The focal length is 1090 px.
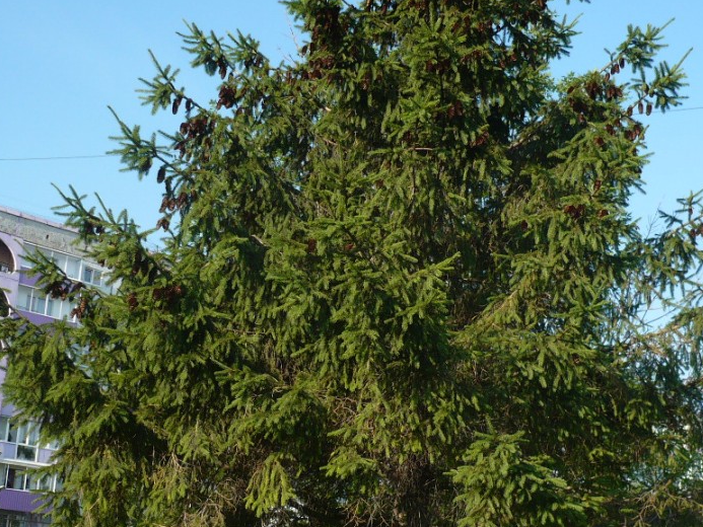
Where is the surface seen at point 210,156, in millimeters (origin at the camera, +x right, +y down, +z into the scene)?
(-1605, -1221, 12506)

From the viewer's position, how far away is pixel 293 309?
1079 cm

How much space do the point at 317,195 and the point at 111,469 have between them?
3.83 m

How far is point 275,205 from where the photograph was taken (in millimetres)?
12843

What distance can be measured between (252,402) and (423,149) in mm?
3637

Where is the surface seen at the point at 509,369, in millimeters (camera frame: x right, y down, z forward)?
(1652, 1105, 11307)

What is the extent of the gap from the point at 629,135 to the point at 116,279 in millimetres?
6233

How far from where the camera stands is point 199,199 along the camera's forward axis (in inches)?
467

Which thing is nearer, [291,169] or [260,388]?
[260,388]

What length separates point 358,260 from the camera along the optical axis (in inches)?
410

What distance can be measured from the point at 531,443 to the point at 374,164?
3.84 meters

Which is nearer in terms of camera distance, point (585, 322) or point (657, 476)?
point (585, 322)

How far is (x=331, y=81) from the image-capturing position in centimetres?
1313

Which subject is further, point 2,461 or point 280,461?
point 2,461

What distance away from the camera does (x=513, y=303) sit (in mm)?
11963

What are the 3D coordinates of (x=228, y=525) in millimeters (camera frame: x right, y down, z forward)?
(-1354, 2899, 12087)

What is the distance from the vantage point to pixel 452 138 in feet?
42.4

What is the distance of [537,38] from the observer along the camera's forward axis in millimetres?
13987

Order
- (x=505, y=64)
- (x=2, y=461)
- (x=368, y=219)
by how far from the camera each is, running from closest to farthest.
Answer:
(x=368, y=219), (x=505, y=64), (x=2, y=461)

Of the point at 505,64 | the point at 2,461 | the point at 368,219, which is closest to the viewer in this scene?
the point at 368,219

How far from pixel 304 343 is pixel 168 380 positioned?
1499 mm

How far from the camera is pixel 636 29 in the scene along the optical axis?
520 inches

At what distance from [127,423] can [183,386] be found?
32.2 inches
